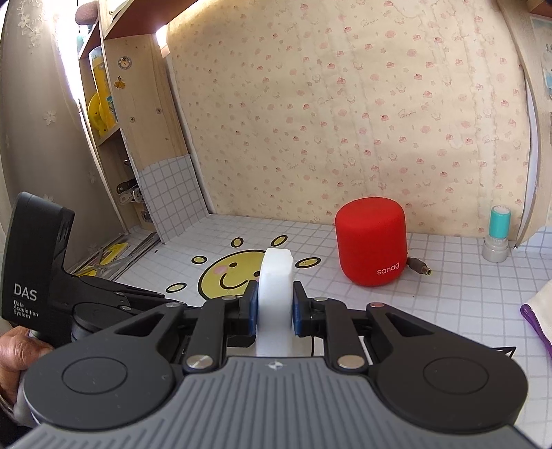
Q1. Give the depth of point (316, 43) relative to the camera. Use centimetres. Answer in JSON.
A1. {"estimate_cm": 27.5}

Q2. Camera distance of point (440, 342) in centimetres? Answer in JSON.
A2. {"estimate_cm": 5.7}

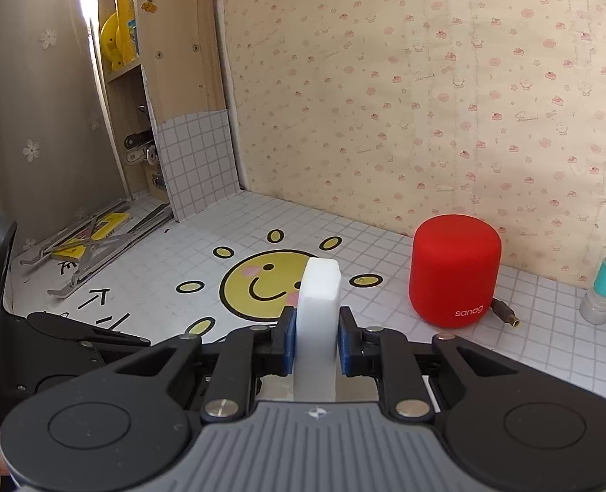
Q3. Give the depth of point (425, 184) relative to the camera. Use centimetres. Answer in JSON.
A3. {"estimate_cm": 34.8}

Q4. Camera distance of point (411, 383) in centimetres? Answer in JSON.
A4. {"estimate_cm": 6.5}

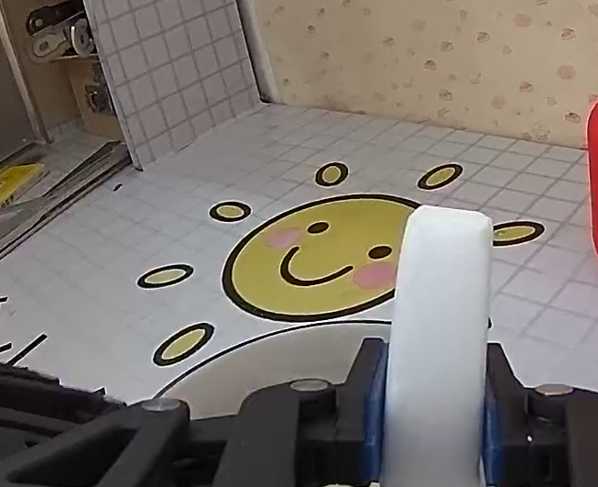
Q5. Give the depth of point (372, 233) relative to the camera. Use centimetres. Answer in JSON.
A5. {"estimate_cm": 38.1}

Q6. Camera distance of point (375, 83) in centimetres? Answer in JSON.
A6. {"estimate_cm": 51.4}

